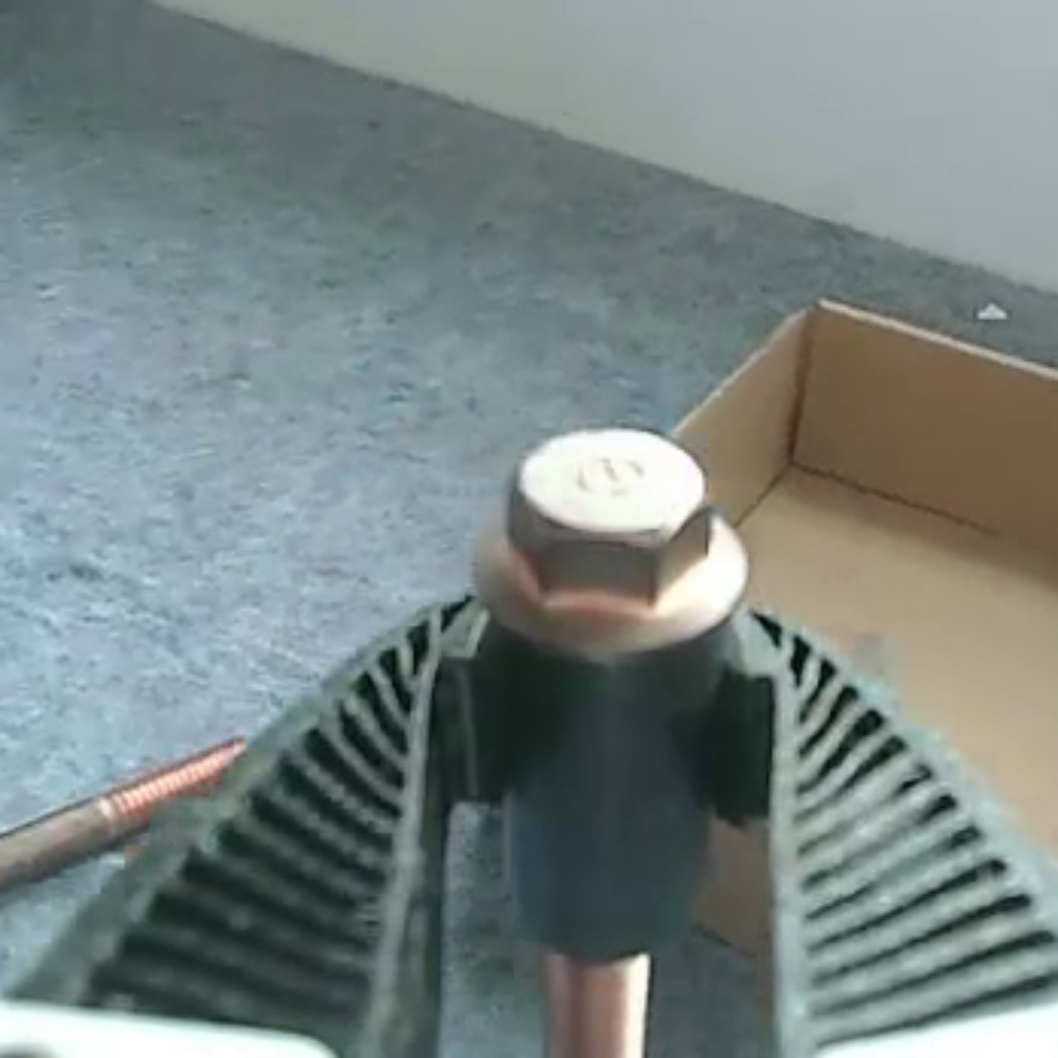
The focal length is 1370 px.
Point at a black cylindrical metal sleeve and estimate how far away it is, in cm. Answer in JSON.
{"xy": [609, 807], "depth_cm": 11.2}
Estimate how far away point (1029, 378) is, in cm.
33.4
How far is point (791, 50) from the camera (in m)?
0.501
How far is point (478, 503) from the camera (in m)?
0.355
